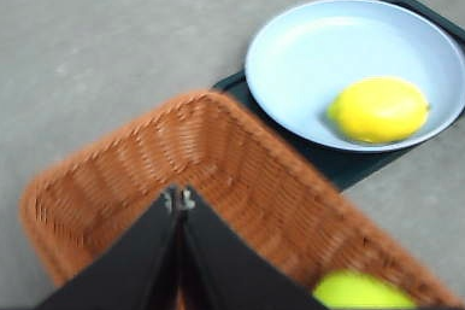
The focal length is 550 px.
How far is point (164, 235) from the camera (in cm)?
10.4
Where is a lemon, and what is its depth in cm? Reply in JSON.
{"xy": [380, 110], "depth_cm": 45.5}
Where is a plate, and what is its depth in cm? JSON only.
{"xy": [323, 45], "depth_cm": 58.4}
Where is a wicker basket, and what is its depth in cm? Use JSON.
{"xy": [198, 140], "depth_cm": 48.6}
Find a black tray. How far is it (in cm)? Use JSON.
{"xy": [345, 168], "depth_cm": 47.4}
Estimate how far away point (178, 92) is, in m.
0.570
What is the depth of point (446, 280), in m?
0.405
